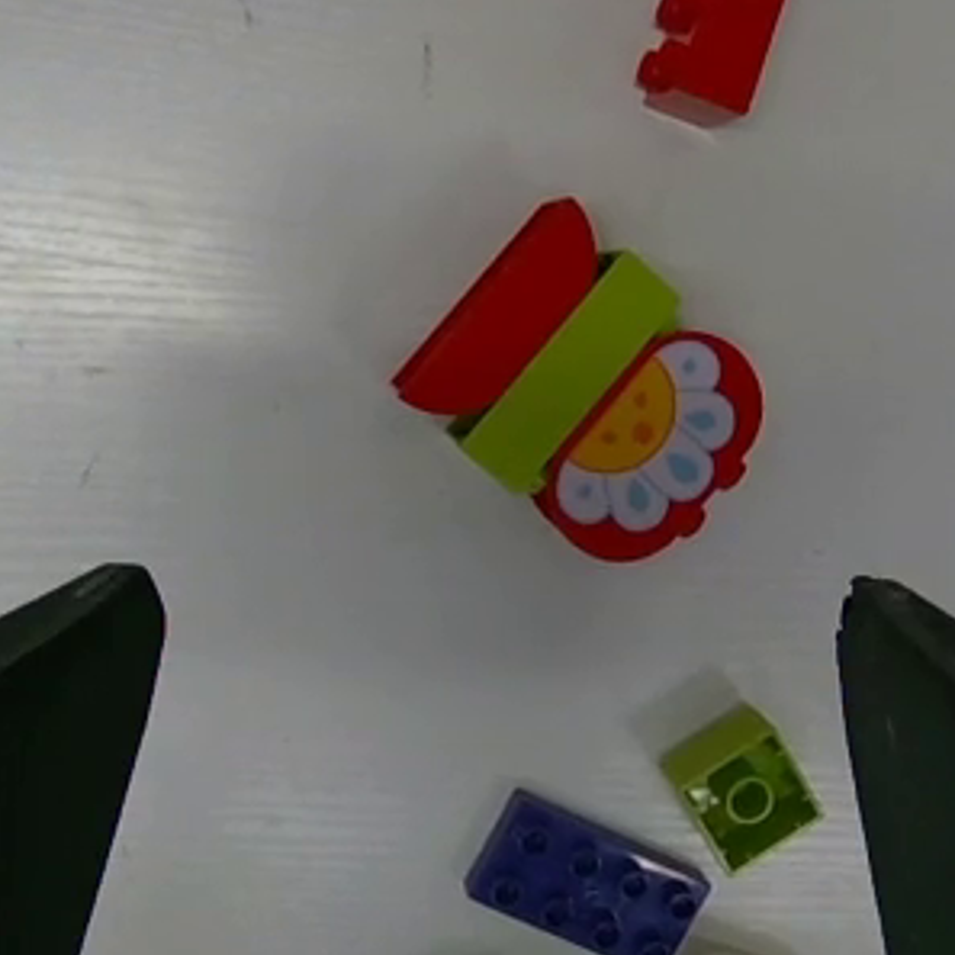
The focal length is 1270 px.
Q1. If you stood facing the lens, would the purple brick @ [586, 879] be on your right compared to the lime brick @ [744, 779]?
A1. yes

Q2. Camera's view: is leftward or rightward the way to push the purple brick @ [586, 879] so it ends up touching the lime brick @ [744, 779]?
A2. rightward

